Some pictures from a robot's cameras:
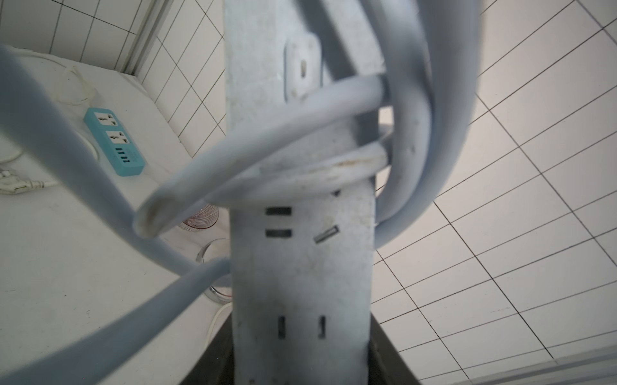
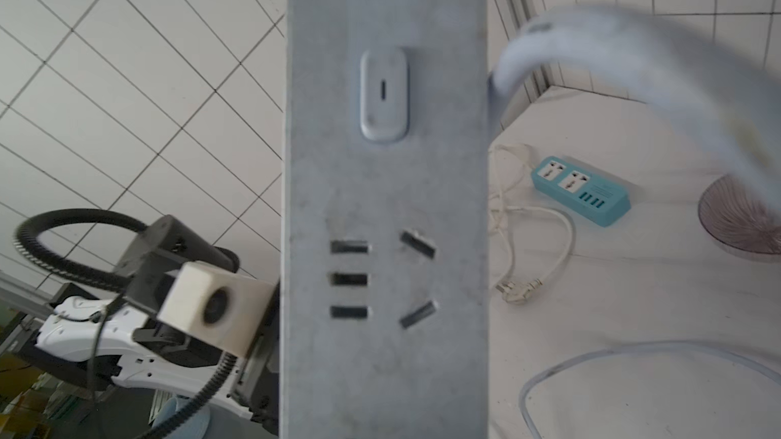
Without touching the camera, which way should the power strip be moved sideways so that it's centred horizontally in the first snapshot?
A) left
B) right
B)
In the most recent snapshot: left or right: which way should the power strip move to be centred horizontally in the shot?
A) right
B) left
B)
